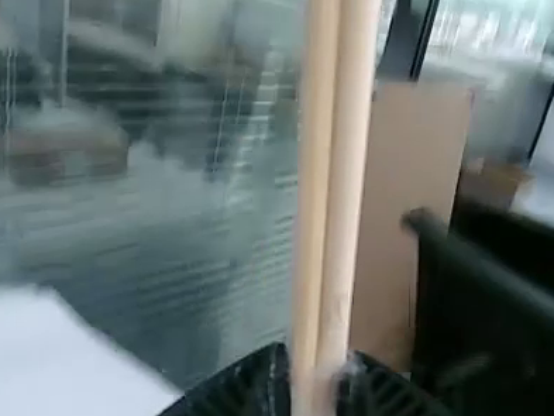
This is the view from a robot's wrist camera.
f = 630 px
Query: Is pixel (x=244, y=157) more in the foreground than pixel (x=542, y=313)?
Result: no
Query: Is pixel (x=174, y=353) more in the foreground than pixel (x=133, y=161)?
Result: no
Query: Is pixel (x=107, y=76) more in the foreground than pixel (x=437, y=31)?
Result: yes
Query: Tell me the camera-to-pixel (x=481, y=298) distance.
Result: 58.8 cm
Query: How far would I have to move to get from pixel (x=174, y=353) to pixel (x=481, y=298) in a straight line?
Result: 63.5 cm
